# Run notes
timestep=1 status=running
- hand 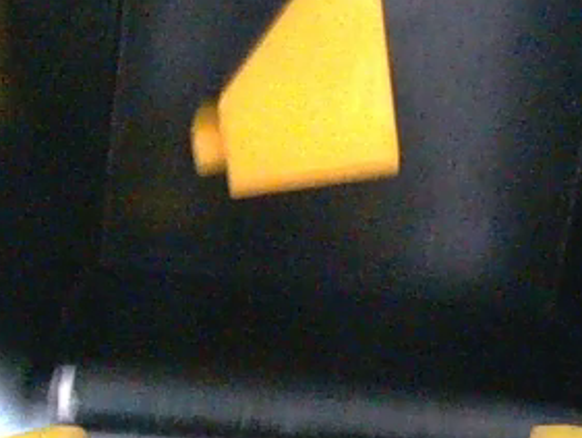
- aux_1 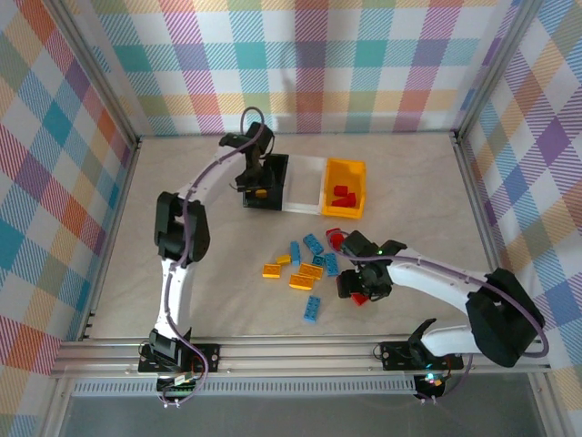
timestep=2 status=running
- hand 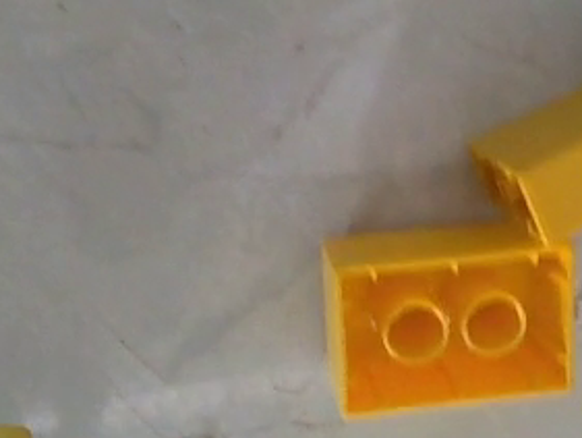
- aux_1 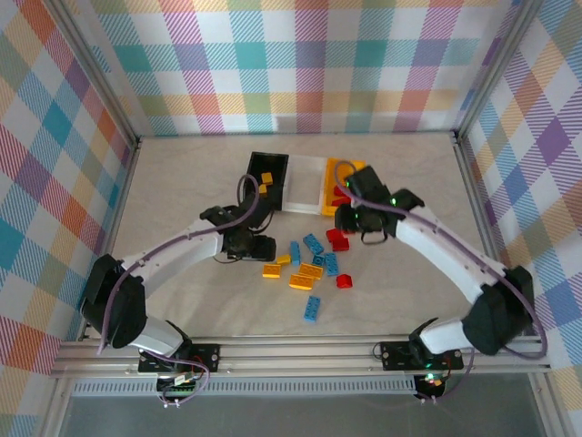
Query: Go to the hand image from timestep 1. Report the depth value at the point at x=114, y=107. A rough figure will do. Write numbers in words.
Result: Sixteen centimetres
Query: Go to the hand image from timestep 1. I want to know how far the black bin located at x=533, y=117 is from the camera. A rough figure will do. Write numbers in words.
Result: Seventeen centimetres
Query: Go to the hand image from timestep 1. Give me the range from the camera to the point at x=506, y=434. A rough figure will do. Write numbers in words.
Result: Fourteen centimetres
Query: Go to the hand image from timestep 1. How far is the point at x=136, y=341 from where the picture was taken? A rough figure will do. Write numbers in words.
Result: Fourteen centimetres
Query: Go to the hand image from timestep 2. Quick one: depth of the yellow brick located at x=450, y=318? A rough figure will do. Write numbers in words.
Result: Sixteen centimetres
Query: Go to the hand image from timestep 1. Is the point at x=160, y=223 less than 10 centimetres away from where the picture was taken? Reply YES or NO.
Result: NO
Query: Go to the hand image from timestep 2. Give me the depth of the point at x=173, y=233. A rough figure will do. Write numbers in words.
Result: Seventeen centimetres
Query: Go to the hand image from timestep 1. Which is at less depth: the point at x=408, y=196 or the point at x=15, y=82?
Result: The point at x=15, y=82
